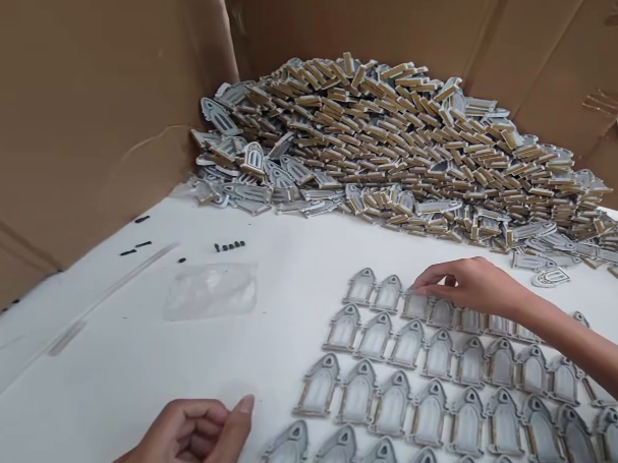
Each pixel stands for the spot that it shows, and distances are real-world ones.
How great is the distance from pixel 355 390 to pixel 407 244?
28.4 cm

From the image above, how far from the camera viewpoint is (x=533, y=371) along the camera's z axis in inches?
12.32

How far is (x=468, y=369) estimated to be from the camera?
0.33m

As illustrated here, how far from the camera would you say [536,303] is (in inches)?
10.65

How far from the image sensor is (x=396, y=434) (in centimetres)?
28.6

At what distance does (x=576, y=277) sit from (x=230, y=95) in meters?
0.70

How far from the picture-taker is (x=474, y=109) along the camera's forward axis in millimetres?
440

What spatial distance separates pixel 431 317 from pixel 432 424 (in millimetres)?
151

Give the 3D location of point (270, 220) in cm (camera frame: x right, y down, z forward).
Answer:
(-5.2, -2.1, 55.3)

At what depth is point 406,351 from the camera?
1.160 ft

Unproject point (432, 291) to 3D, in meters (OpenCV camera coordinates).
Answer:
(0.151, 0.100, 0.370)

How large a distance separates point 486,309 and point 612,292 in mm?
320

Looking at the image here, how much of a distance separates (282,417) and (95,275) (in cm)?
31.7

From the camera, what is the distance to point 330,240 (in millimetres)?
513

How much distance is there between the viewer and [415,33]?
1452mm

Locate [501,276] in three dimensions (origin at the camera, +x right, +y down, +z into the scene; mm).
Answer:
(207, 67, 306)

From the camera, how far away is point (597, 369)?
21.6 cm

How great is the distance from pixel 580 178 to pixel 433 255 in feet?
0.93
